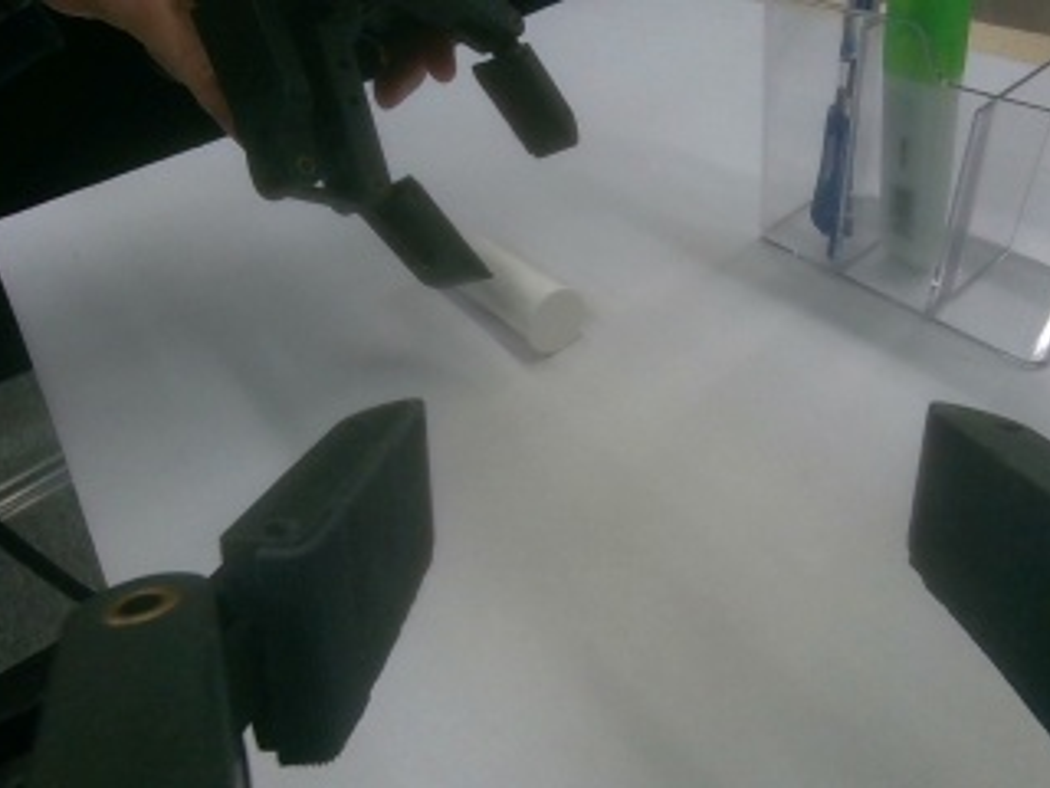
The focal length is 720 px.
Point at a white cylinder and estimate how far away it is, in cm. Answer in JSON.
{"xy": [523, 297], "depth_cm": 26.6}
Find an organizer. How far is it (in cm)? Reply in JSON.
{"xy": [966, 178], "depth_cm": 21.9}
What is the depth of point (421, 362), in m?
0.280
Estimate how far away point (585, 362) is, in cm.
27.0
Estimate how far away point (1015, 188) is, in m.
0.209
